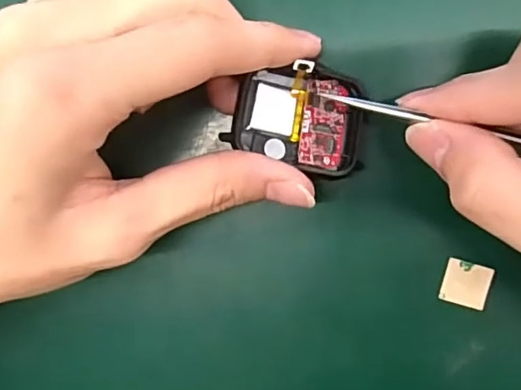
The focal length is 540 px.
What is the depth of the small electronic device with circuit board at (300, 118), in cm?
18.7
